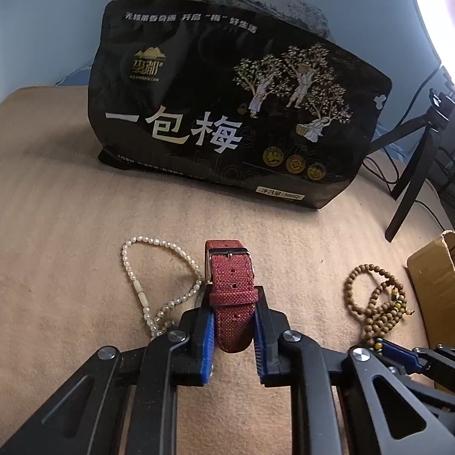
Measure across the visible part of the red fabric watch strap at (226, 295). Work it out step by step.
Physical size ≈ 2.1 cm
Endpoints: (209, 297), (257, 293)
Size in the image = √((257 - 209)² + (297 - 293)²) = 48 px
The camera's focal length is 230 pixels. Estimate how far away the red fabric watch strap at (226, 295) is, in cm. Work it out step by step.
Distance = focal length · physical size / size in the image = 230 · 2.1 / 48 = 10.1 cm
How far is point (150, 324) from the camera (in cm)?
12.2
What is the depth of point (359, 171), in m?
0.313
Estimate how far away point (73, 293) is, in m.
0.117
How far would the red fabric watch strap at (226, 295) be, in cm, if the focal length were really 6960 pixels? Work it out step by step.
Distance = focal length · physical size / size in the image = 6960 · 2.1 / 48 = 304.5 cm
